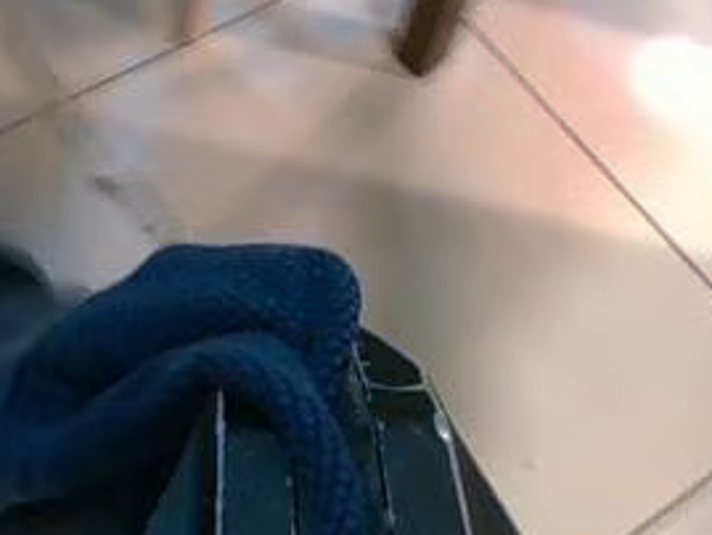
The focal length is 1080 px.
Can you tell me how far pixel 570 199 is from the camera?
0.970m

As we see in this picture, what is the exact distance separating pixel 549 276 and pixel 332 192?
0.196m

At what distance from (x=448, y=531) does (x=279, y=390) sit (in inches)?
0.66

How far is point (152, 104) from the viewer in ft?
3.115

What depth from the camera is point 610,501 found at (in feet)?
2.820

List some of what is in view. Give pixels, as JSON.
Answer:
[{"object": "bunched dark blue garment", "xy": [88, 401]}]

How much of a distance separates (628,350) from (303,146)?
32.2 centimetres

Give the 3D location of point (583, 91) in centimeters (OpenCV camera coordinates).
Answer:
(20.9, -16.4, 102.9)

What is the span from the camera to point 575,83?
1034mm

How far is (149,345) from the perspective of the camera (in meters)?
0.113

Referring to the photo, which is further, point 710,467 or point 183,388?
point 710,467

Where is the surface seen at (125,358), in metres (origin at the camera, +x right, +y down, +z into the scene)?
(-0.025, 0.010, 0.116)

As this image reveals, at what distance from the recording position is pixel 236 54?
992 millimetres

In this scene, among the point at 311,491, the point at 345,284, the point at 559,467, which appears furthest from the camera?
the point at 559,467

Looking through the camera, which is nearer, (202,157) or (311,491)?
(311,491)

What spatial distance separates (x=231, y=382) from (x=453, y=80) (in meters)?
0.951

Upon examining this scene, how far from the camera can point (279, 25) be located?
3.337 feet

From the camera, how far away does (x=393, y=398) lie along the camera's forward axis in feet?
0.297
